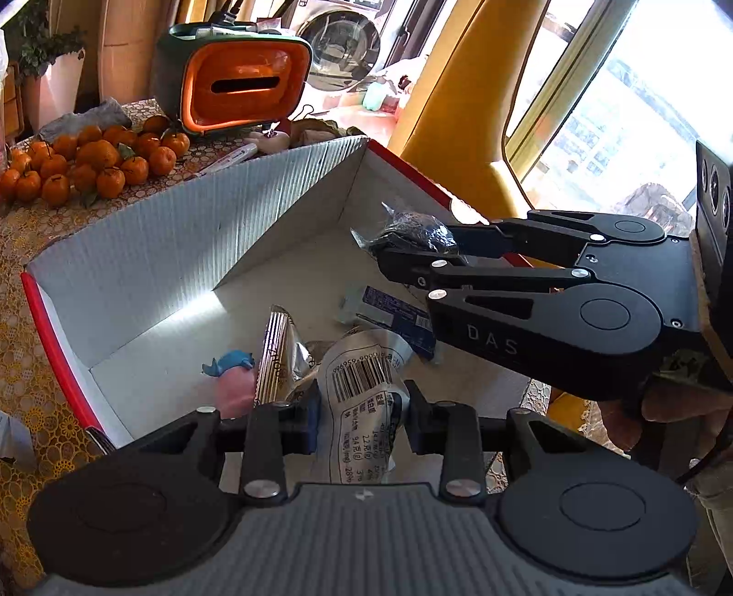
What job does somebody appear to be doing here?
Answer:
Someone seems to be using grippers to move small packets into or out of a box.
Range to the open cardboard box located at column 150, row 257?
Answer:
17.9 cm
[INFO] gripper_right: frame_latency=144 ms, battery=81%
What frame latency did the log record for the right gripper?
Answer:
The log recorded a frame latency of 144 ms.
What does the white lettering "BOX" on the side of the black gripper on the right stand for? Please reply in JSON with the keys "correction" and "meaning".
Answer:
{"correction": "The lettering on the gripper reads DAS, not BOX.", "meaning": null}
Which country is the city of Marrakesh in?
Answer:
Marrakesh is in Morocco.
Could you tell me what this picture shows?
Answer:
Black grippers reach over an open white box with red edges that holds a few small packets and a pink and blue object, with orange fruit on a patterned tablecloth and a bright window behind.
